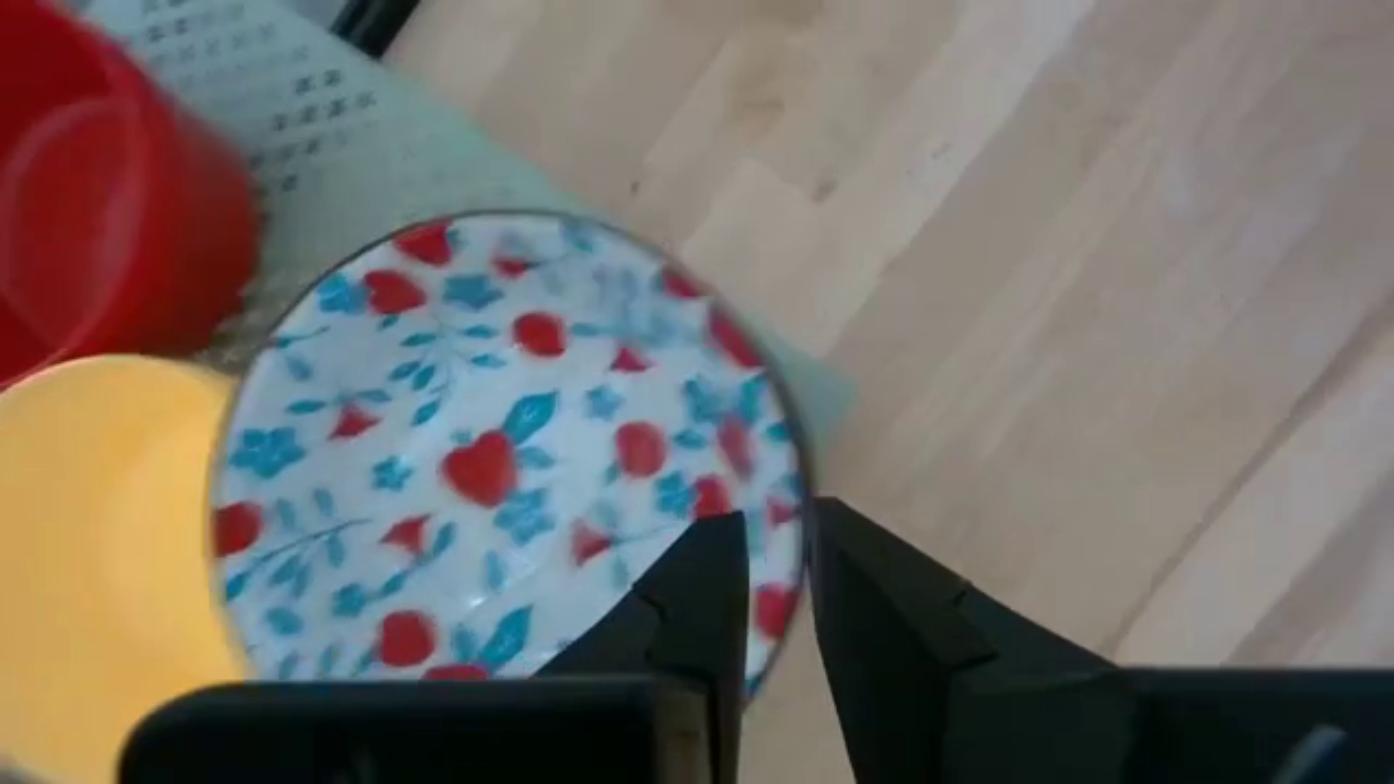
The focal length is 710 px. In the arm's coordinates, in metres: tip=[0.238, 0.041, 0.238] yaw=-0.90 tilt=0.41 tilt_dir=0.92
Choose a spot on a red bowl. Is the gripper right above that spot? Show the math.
Red bowl: pixel (153, 229)
Going straight down, the gripper lands at: (776, 459)
Gap right in the image ≈ -0.179 m
Gap up in the image ≈ 0.073 m
Image right, in the arm's axes = (cos(yaw), sin(yaw)) = (cos(-0.90), sin(-0.90)) = (0.622, -0.783)
Image up, in the arm's axes = (-sin(yaw), cos(yaw)) = (0.783, 0.622)
Move = gap right × image right + gap up × image up = -0.179 × (0.622, -0.783) + 0.073 × (0.783, 0.622) = (-0.054, 0.186) m
Goal = tip + move = (0.238, 0.041) + (-0.054, 0.186) = (0.184, 0.227) m
Length of the move = √((-0.054)² + 0.186²) = 0.194 m
Lined up (within 0.02 m)? 0.194 ≥ 0.02, so no
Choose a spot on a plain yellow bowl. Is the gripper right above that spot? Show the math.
Plain yellow bowl: pixel (114, 632)
Going straight down, the gripper lands at: (776, 459)
Gap right in the image ≈ -0.197 m
Gap up in the image ≈ -0.045 m
Image right, in the arm's axes = (cos(yaw), sin(yaw)) = (cos(-0.90), sin(-0.90)) = (0.622, -0.783)
Image up, in the arm's axes = (-sin(yaw), cos(yaw)) = (0.783, 0.622)
Move = gap right × image right + gap up × image up = -0.197 × (0.622, -0.783) + (-0.045) × (0.783, 0.622) = (-0.158, 0.126) m
Goal = tip + move = (0.238, 0.041) + (-0.158, 0.126) = (0.080, 0.167) m
Length of the move = √((-0.158)² + 0.126²) = 0.202 m
Lined up (within 0.02 m)? 0.202 ≥ 0.02, so no
